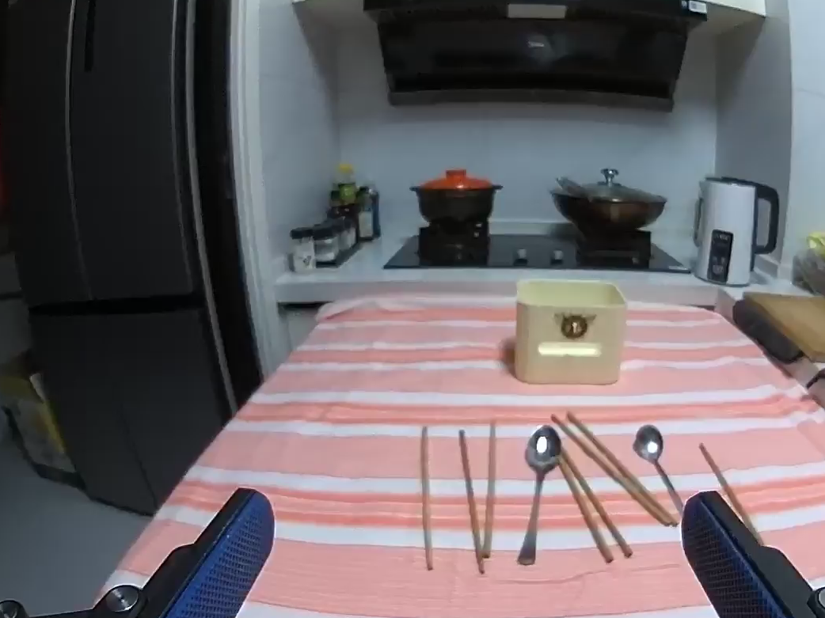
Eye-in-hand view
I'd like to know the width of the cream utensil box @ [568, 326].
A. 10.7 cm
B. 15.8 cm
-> B
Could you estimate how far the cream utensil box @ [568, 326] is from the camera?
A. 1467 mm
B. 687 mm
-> B
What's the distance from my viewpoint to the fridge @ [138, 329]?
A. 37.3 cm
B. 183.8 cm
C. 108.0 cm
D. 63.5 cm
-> C
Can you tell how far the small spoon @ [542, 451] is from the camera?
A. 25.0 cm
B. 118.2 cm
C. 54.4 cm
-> C
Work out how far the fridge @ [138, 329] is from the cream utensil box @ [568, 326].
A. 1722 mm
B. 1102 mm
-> B
